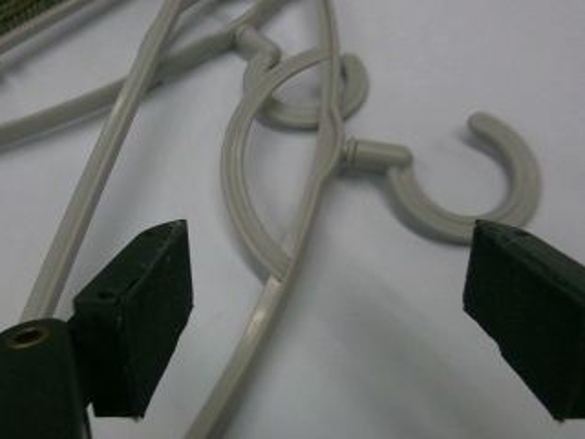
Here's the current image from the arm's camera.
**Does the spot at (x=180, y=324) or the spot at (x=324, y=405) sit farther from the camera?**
Comparing how far the spot at (x=180, y=324) and the spot at (x=324, y=405) are from the camera, the farther is the spot at (x=324, y=405).

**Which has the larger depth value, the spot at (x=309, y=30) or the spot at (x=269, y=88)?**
Ranking the spot at (x=309, y=30) and the spot at (x=269, y=88) by depth, the farther comes out as the spot at (x=309, y=30).

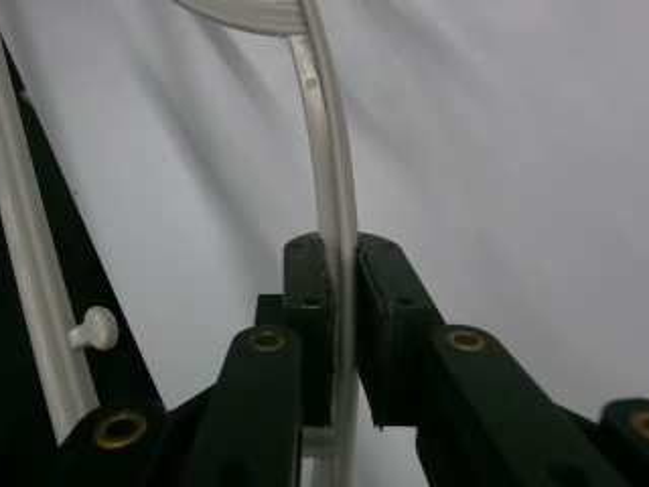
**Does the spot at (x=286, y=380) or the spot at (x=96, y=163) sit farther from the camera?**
Comparing how far the spot at (x=286, y=380) and the spot at (x=96, y=163) are from the camera, the farther is the spot at (x=96, y=163).

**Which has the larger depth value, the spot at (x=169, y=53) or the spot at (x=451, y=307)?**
Ranking the spot at (x=169, y=53) and the spot at (x=451, y=307) by depth, the farther comes out as the spot at (x=169, y=53).

